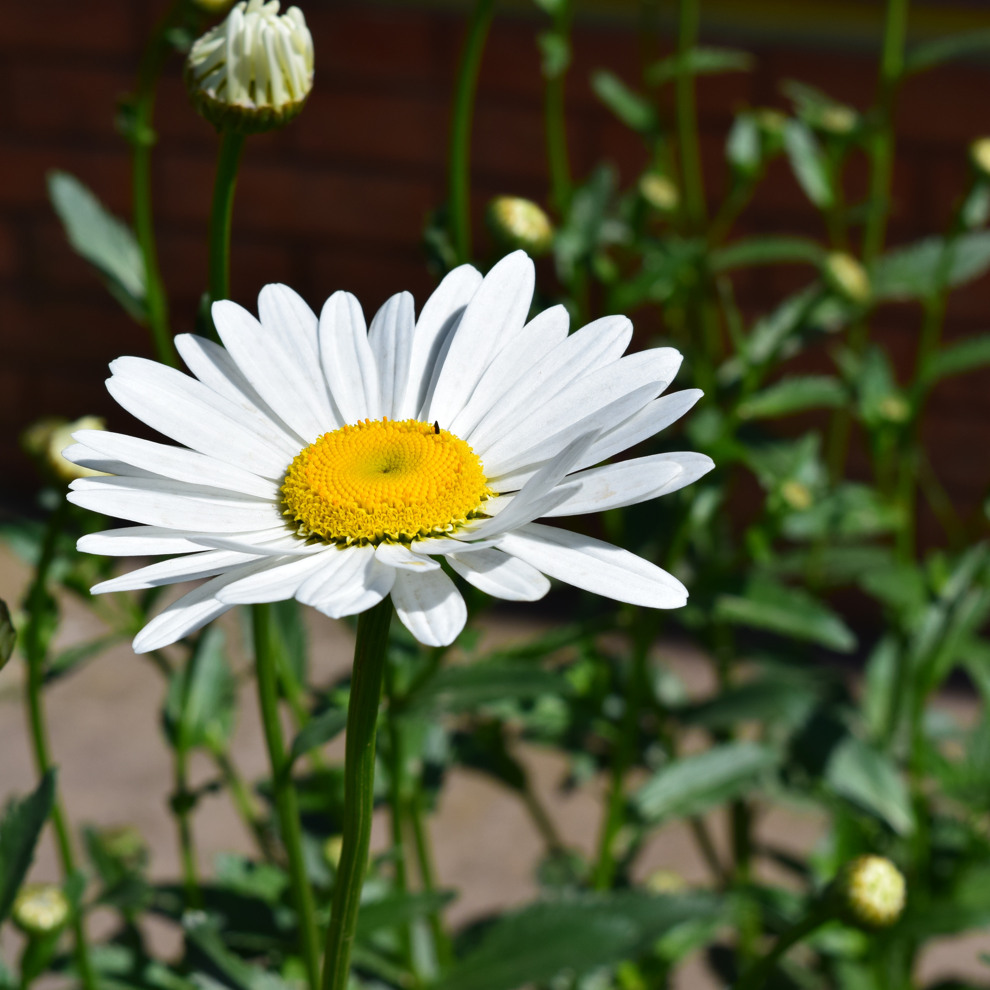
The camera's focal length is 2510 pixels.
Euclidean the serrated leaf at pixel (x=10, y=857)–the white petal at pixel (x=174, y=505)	0.073m
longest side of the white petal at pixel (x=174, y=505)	0.028m
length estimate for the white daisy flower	0.082m
